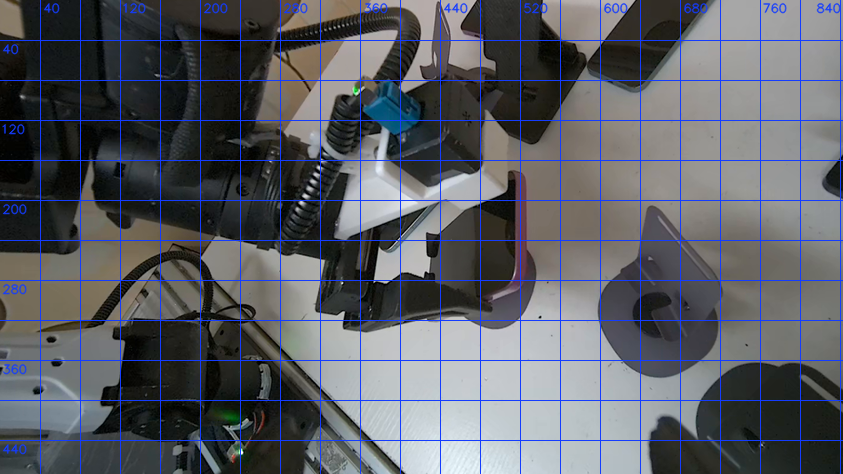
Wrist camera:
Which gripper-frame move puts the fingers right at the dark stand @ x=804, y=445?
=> Right: 6.6 inches / down: 4.0 inches / forward: 2.8 inches
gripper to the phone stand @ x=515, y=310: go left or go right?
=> Right
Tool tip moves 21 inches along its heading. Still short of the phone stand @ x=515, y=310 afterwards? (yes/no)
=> No
